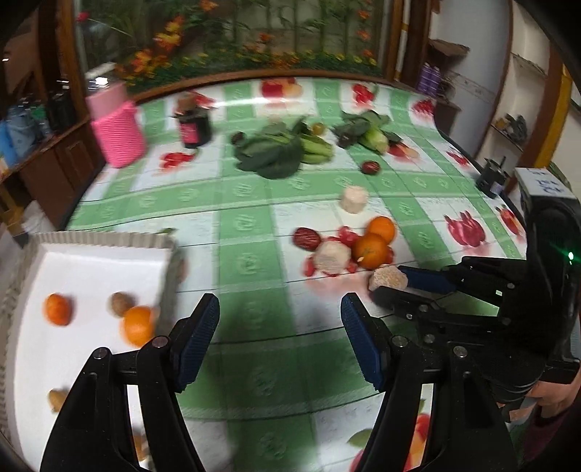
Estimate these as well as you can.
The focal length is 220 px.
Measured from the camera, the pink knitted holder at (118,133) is 0.256 m away.
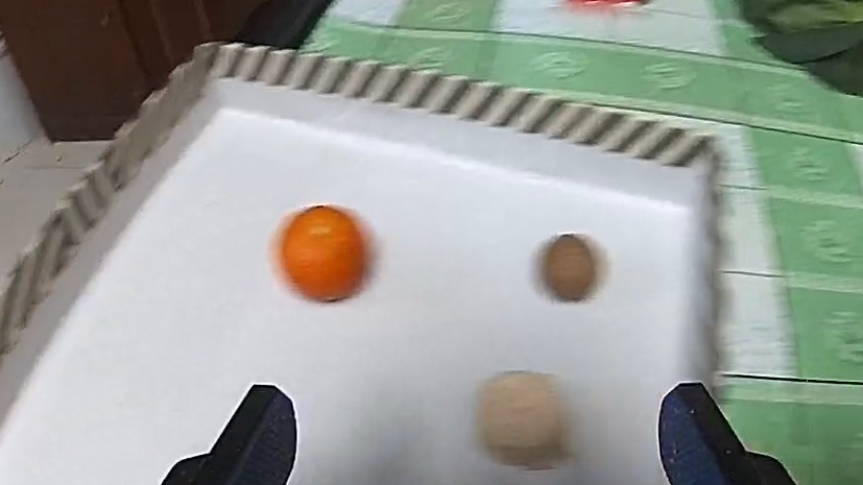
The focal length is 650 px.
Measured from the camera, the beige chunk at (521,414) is 0.176 m away.
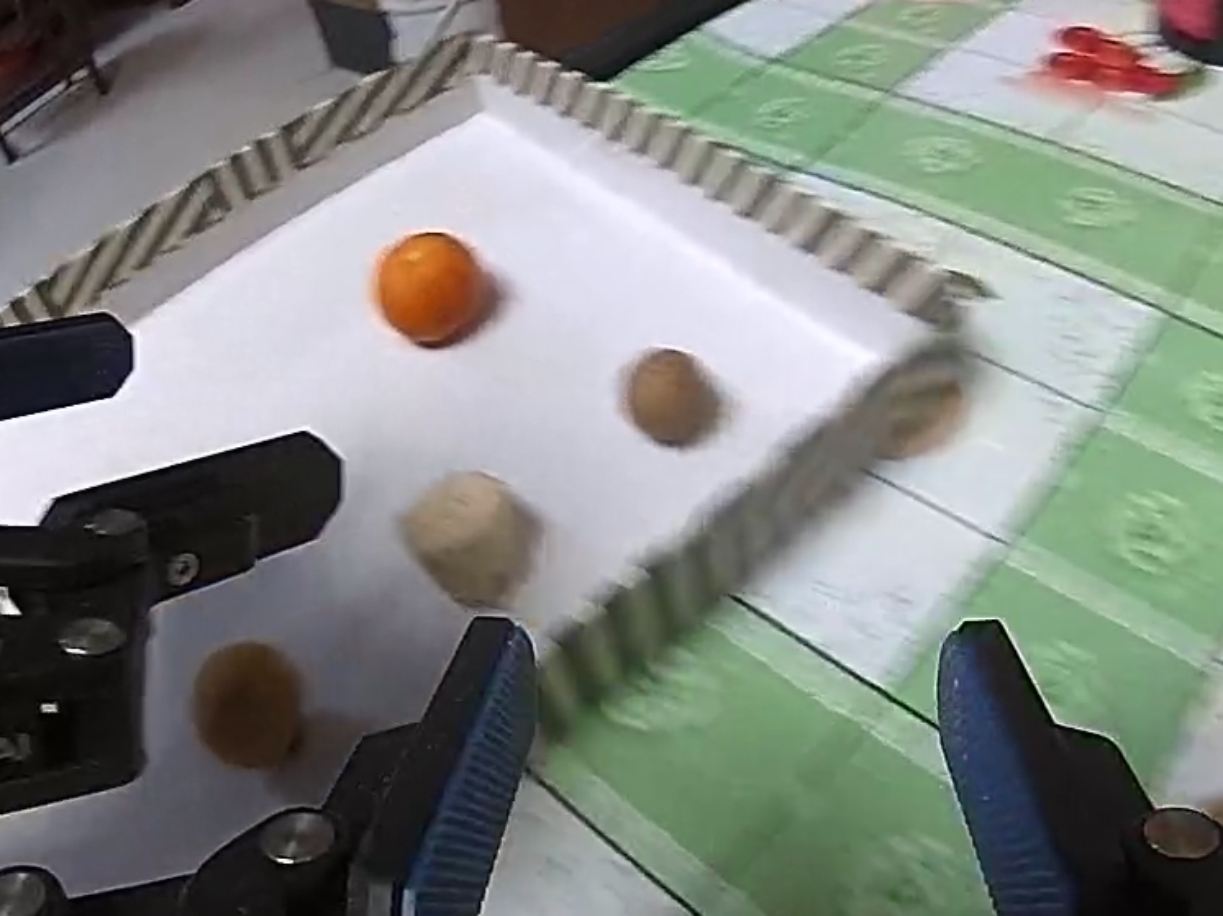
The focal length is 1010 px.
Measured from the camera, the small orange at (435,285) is 0.268 m away.
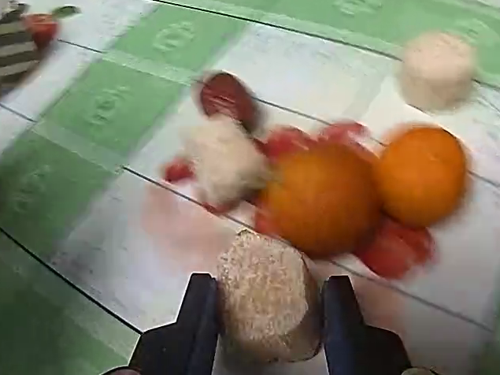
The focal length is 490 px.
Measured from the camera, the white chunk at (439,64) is 0.159 m away.
